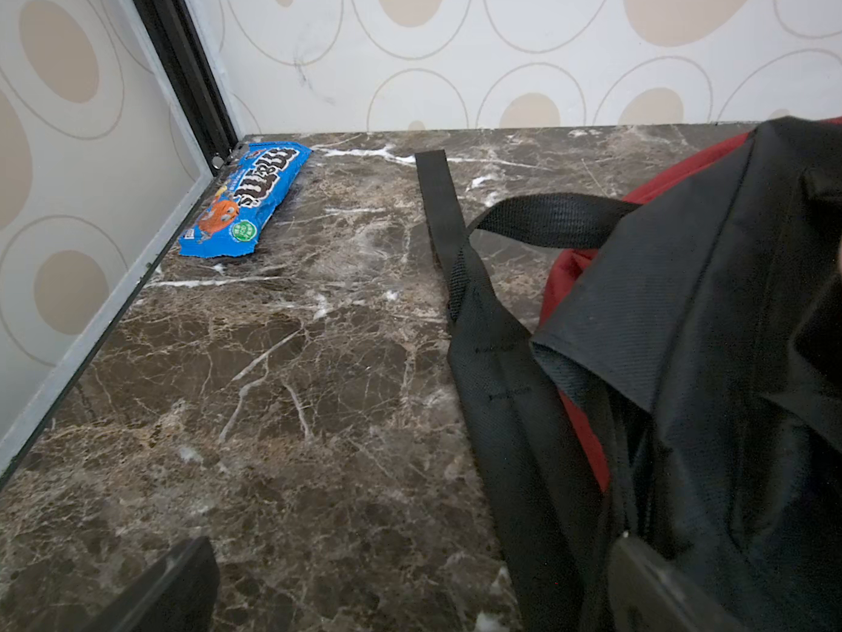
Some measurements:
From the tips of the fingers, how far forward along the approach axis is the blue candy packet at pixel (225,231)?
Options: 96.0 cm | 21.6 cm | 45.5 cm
21.6 cm
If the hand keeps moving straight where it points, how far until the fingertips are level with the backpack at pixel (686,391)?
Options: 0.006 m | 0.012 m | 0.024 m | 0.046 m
0.046 m
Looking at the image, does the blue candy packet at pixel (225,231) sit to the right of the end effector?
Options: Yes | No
No
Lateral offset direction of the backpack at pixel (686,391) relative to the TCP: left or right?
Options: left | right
right
